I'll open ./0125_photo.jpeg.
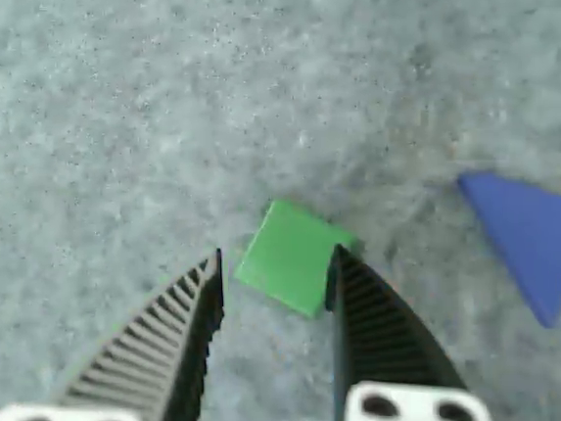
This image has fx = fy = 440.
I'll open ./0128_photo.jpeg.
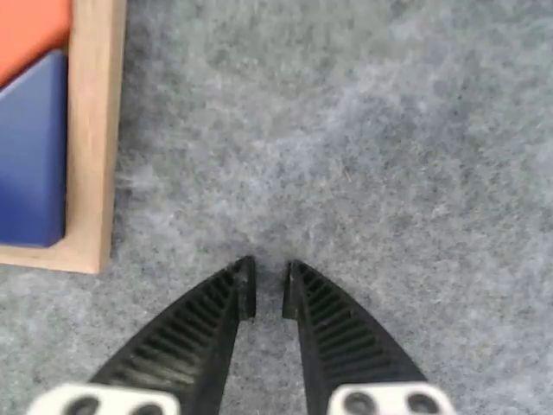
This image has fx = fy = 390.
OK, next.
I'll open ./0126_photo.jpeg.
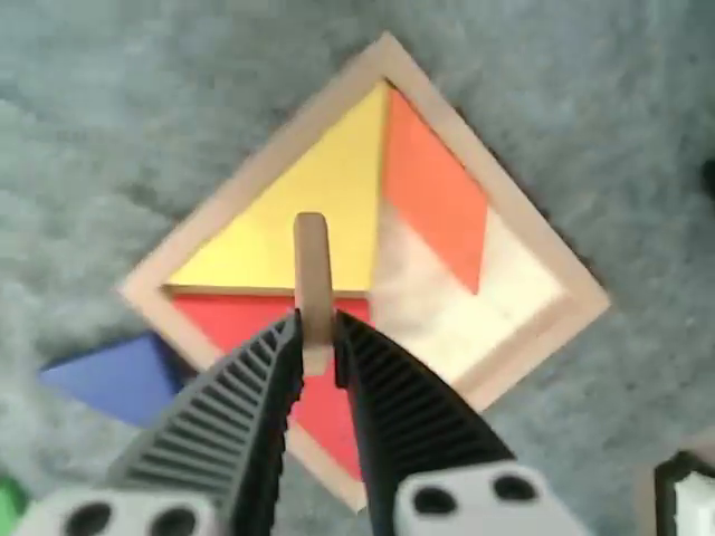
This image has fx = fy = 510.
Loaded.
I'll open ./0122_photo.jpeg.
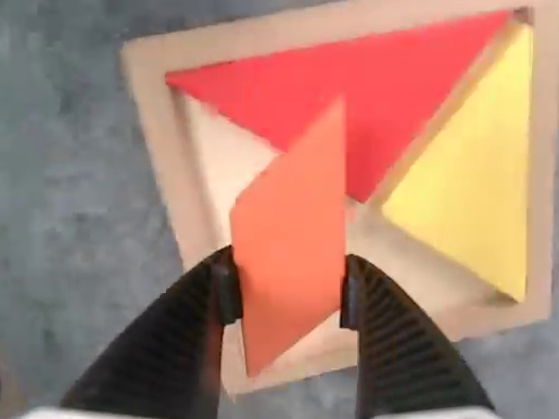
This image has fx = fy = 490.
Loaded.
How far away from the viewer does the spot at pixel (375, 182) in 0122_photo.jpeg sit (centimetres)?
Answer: 15.2
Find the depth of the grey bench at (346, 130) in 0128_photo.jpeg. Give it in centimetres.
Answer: 10.9
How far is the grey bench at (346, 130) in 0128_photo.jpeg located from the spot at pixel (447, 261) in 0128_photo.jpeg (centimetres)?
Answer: 5.3
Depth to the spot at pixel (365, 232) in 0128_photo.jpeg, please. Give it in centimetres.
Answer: 11.8
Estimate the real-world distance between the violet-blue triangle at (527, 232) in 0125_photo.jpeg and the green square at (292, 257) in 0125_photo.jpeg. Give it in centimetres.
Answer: 7.9
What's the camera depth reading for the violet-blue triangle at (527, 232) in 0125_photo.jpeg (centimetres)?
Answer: 15.5
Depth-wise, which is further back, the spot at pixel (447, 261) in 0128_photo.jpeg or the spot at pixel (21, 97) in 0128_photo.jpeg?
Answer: spot at pixel (447, 261) in 0128_photo.jpeg
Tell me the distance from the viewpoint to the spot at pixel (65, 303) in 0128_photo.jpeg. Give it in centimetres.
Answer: 11.9
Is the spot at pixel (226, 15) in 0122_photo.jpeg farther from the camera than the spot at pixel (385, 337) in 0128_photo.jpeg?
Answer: yes
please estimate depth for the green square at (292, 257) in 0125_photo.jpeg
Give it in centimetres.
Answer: 15.5
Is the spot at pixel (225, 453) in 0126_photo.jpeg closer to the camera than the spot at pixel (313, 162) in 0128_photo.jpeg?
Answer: yes
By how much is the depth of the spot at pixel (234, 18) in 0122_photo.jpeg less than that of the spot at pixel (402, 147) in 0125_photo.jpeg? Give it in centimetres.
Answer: 3.3
